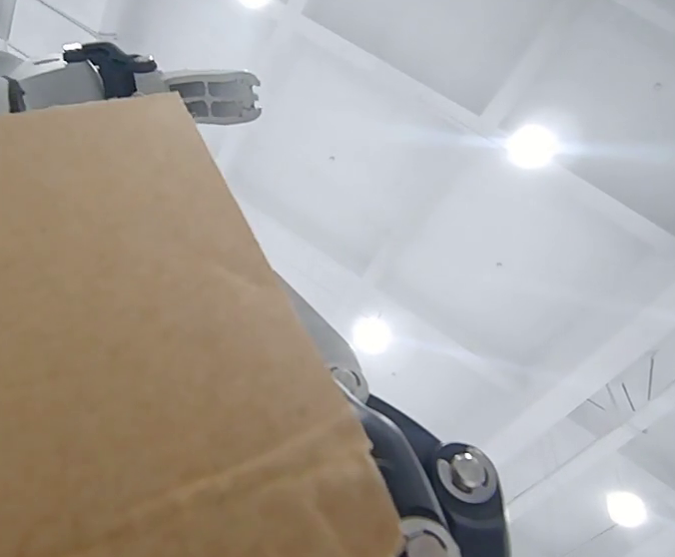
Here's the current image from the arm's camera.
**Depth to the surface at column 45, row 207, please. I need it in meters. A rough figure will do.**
0.06 m

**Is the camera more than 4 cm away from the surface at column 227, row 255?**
yes

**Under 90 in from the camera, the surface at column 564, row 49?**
no

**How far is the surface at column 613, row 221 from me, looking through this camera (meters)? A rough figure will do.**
5.41 m

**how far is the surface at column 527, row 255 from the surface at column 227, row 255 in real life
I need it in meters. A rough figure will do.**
6.11 m

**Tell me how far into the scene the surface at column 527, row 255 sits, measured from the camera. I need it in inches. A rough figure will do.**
228 in

